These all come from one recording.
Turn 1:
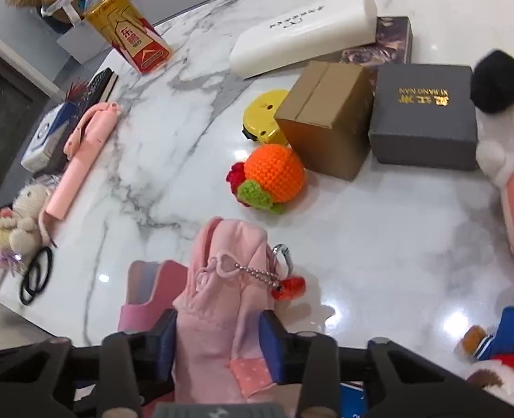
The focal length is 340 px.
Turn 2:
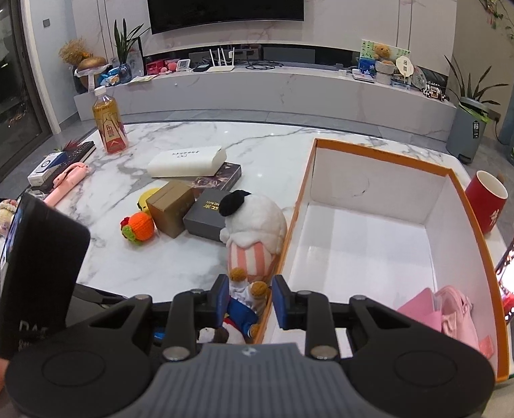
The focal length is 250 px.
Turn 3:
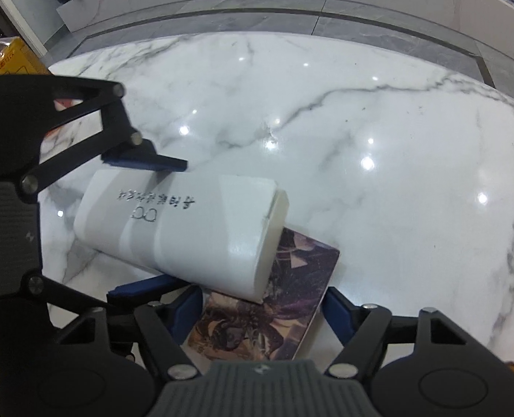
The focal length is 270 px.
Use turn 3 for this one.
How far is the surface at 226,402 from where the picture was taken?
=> 4.4cm
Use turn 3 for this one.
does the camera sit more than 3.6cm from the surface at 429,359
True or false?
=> true
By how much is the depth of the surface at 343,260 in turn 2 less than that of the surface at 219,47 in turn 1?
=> 8.9cm
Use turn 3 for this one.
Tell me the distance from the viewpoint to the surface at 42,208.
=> 24.1cm
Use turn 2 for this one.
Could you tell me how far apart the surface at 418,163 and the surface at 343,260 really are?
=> 17.9cm
